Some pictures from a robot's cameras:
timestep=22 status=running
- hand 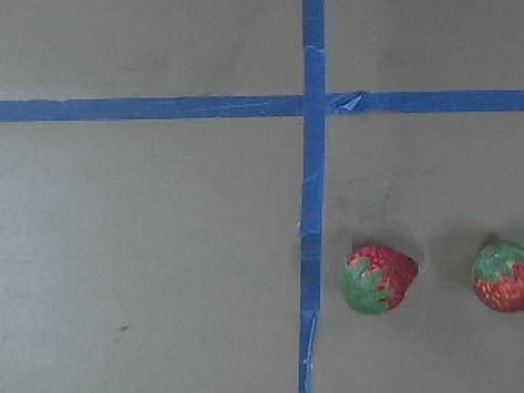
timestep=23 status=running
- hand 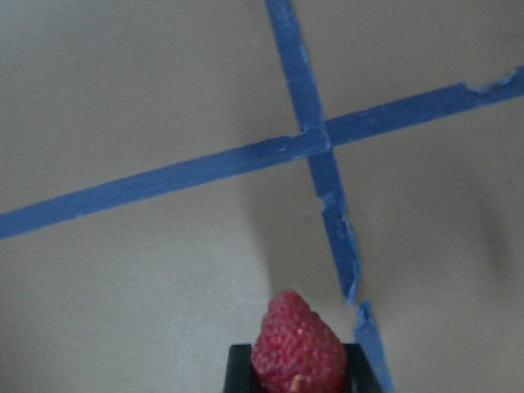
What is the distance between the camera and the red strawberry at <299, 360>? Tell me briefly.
That's 13.6 centimetres.
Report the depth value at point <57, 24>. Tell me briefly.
It's 17.4 centimetres away.
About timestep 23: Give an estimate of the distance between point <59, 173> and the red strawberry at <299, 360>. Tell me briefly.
roughly 11.6 centimetres
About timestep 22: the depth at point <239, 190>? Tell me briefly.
Its depth is about 33.9 centimetres.
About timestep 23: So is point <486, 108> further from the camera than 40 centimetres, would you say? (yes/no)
No
